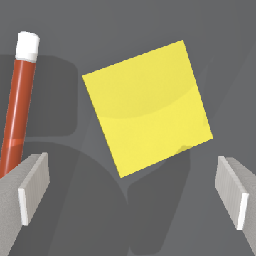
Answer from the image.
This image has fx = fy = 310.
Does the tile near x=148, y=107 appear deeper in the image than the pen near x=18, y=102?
yes
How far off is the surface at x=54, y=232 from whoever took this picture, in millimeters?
157 mm
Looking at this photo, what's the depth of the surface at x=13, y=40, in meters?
0.142 m
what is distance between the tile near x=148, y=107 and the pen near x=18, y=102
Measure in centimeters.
6.3 cm
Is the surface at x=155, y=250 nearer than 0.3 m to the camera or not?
yes
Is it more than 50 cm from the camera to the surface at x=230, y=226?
no
